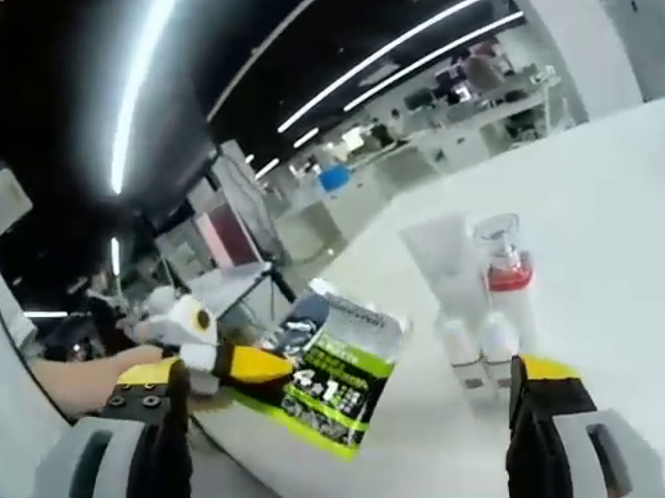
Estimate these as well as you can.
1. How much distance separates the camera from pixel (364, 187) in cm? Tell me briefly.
Pixel (364, 187) sits 280.5 centimetres from the camera.
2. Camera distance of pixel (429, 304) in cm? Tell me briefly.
The camera is separated from pixel (429, 304) by 44.0 centimetres.
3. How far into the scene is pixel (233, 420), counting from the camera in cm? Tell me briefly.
The range from the camera to pixel (233, 420) is 43.0 centimetres.
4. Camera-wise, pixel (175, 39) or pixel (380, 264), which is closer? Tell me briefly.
In the depth comparison of pixel (175, 39) and pixel (380, 264), the closer one is pixel (380, 264).
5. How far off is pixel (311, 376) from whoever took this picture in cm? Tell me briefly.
The estimated depth of pixel (311, 376) from the camera is 21.0 centimetres.
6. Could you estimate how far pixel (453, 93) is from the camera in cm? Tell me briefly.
The distance between the lens and pixel (453, 93) is 374.3 centimetres.
